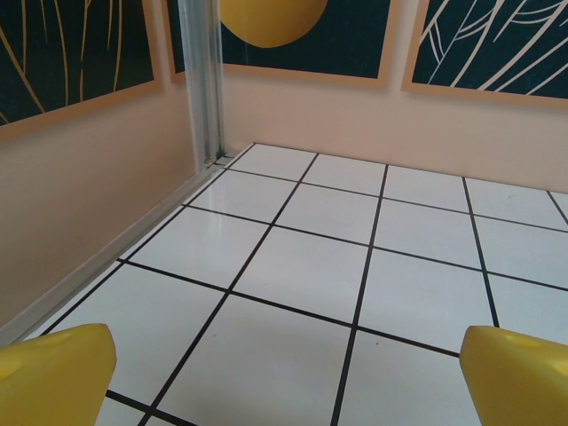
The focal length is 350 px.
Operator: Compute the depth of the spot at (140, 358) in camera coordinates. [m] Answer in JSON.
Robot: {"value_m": 0.224}
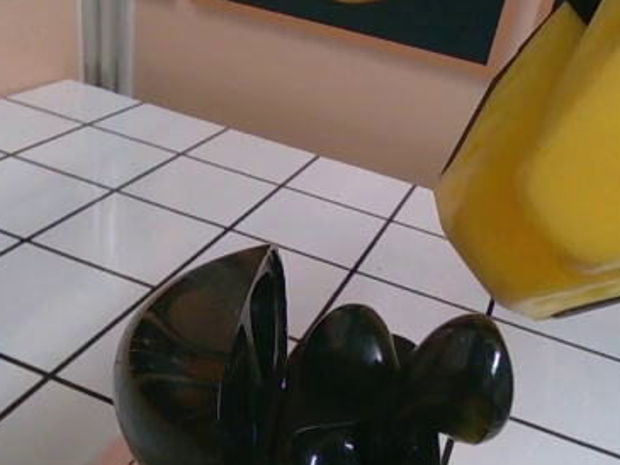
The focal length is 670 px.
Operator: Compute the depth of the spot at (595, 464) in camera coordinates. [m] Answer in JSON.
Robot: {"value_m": 0.343}
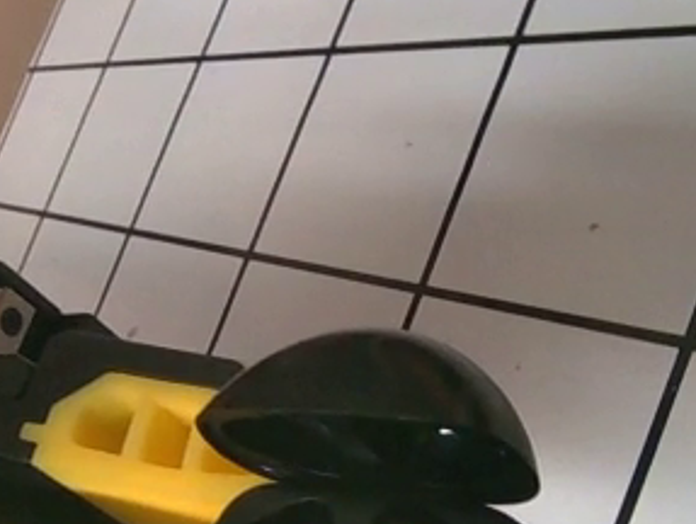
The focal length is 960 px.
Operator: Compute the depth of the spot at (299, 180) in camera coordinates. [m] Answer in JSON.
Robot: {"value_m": 0.424}
